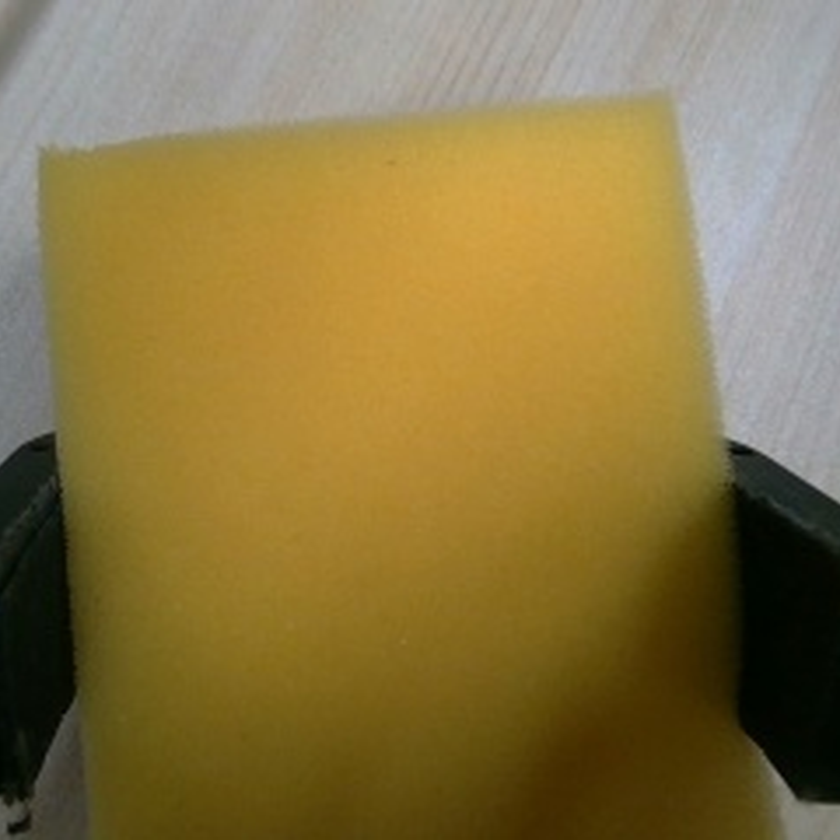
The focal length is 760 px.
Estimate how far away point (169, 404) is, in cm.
7.6
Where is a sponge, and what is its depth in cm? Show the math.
Position in the image: (383, 474)
Endpoints: (67, 521), (723, 466)
Size in the image = √((723 − 67)² + (521 − 466)²) = 658 px
Actual size ≈ 6.9 cm
Depth = focal length × actual size ÷ size in the image = 760 × 6.9 ÷ 658 = 8.0 cm
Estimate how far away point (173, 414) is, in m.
0.08
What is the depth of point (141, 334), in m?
0.08
